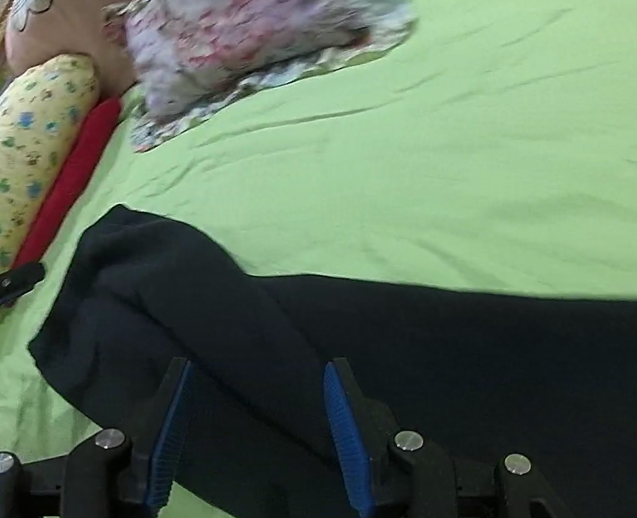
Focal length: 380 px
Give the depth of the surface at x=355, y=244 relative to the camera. 26.1 centimeters
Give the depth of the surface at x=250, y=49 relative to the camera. 41.4 centimeters
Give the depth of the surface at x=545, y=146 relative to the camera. 21.3 centimeters
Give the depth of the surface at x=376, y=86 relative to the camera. 34.4 centimeters
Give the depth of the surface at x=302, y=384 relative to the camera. 19.6 centimeters
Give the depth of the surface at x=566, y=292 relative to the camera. 16.3 centimeters
